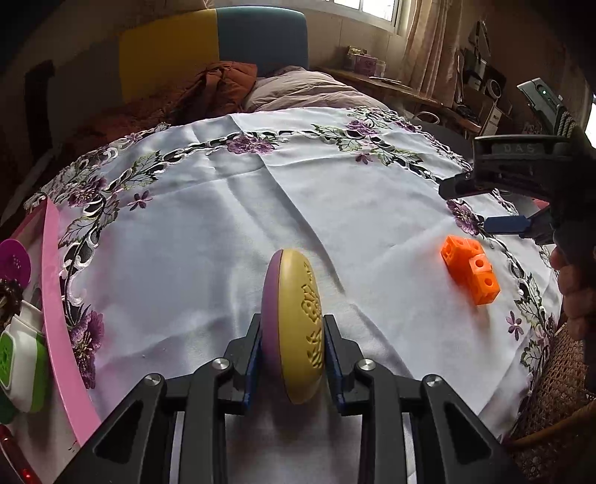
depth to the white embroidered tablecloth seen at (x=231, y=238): 16.8 centimetres
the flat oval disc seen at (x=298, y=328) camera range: 8.9 centimetres
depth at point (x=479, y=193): 12.2 centimetres
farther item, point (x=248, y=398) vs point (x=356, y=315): point (x=356, y=315)
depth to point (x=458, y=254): 15.9 centimetres
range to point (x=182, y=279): 14.2 centimetres
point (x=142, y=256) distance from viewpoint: 15.0 centimetres
